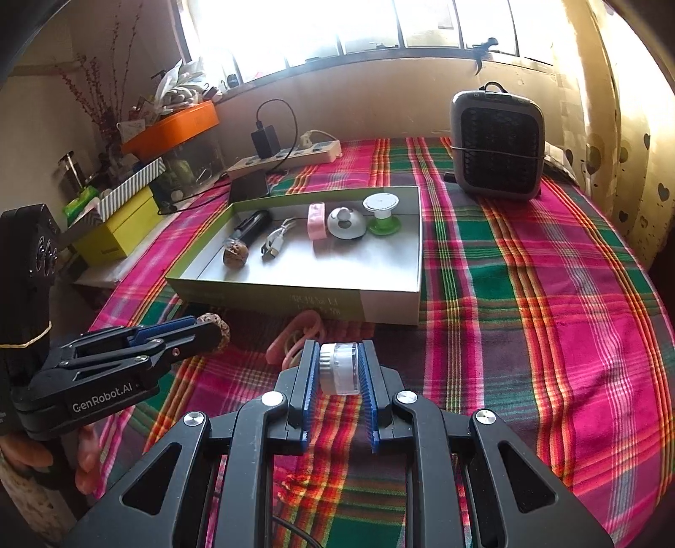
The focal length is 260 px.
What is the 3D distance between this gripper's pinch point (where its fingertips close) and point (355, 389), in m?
0.021

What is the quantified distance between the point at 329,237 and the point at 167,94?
560 millimetres

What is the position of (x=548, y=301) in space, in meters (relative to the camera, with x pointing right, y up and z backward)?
(0.173, -0.015, -0.158)

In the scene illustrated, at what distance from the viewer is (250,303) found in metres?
0.210

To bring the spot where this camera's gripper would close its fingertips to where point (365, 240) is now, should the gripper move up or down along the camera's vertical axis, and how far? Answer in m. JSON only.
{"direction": "up", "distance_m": 0.079}

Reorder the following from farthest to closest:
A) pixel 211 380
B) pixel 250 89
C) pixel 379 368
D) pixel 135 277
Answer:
pixel 250 89
pixel 135 277
pixel 211 380
pixel 379 368

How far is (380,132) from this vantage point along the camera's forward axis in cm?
53.9

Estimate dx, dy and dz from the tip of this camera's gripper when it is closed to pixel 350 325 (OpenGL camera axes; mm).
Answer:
(10, 5, -60)

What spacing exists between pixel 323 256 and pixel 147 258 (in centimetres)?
33.4

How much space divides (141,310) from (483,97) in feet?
1.587

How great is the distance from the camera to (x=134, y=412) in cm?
16.2

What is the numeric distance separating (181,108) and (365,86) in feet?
1.412

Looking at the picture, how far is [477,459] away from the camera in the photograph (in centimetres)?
5.3

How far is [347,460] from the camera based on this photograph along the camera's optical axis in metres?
0.122

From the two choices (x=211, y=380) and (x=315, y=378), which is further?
(x=211, y=380)

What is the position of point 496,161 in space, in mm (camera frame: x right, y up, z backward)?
(185, 140, -233)

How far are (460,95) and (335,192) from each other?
7.56 inches

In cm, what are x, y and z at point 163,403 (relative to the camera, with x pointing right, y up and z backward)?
(-14.5, -10.2, -16.7)

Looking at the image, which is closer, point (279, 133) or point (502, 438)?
point (502, 438)

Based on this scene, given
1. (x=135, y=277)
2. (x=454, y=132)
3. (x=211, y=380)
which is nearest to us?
(x=211, y=380)

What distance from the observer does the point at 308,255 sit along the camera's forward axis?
258 mm

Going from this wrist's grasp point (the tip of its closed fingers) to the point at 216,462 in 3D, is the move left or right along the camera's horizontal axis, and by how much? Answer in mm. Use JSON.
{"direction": "left", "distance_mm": 39}

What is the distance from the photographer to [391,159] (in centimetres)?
41.4

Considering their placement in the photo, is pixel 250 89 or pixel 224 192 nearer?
pixel 224 192

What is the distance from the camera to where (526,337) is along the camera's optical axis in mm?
145

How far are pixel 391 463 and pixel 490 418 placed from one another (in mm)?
79

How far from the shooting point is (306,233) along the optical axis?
287 millimetres
